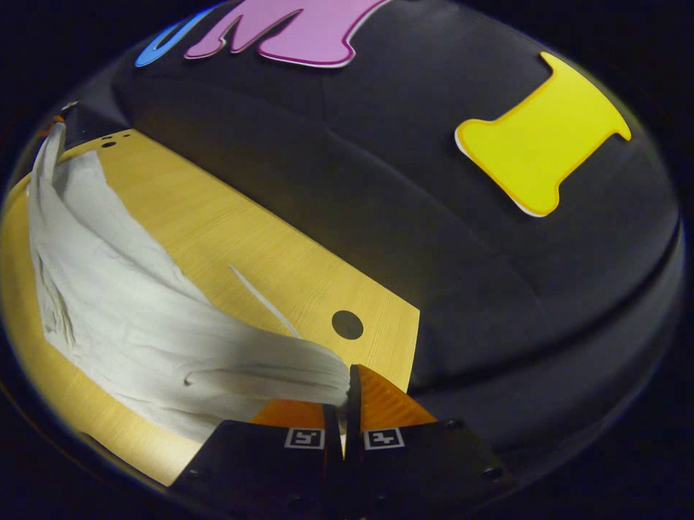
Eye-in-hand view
Input: The spot at (191,196) vs the spot at (407,214), which is nearer the lens?
A: the spot at (407,214) B: the spot at (191,196)
Output: A
Input: The spot at (249,302) vs the spot at (367,248), which is nearer the lens?
A: the spot at (249,302) B: the spot at (367,248)
Output: A
Input: The spot at (339,222) vs the spot at (390,189), which is nearer the lens?
A: the spot at (390,189) B: the spot at (339,222)
Output: A
Input: Tell me the distance from the camera to the spot at (407,352).
A: 15 centimeters B: 24 centimeters C: 36 centimeters
Output: C
Input: Between the spot at (339,222) and the spot at (407,352), what's the distance?
A: 9 centimeters B: 16 centimeters C: 5 centimeters D: 28 centimeters
Output: D
